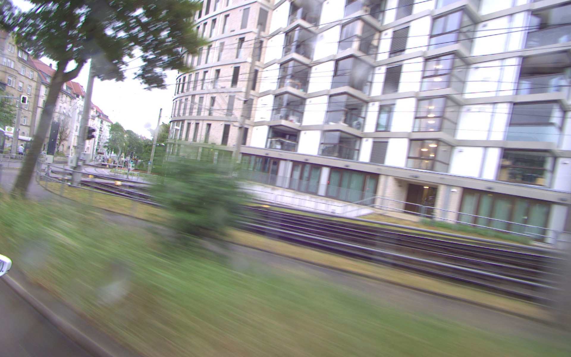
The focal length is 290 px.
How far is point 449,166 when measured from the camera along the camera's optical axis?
21.3 m

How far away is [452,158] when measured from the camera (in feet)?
69.4

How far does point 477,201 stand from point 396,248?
1251 cm

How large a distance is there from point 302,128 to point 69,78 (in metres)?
21.2

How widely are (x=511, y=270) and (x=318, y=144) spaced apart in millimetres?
18631

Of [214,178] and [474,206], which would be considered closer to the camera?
[214,178]

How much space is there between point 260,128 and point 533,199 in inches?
848

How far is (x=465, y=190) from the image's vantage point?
747 inches

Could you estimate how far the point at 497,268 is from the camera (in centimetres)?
746

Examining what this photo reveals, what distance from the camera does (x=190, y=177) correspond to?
3438mm

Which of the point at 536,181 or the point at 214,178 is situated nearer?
the point at 214,178

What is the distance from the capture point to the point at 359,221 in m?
16.1

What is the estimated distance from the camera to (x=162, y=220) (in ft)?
23.7

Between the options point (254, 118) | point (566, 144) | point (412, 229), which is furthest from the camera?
point (254, 118)

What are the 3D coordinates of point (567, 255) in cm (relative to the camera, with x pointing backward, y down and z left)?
(-383, 87, -366)

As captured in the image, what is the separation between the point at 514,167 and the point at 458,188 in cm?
468

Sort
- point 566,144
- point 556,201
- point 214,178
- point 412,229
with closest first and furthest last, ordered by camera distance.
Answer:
1. point 214,178
2. point 412,229
3. point 556,201
4. point 566,144

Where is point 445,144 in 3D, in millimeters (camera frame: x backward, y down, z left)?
(-21761, -3011, -11728)

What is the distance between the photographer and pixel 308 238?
9312mm

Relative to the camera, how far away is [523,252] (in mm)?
12181

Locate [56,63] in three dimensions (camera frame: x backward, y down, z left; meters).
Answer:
(-6.51, -2.62, 5.11)

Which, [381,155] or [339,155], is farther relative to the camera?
[339,155]

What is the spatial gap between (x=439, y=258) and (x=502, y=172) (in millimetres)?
14213
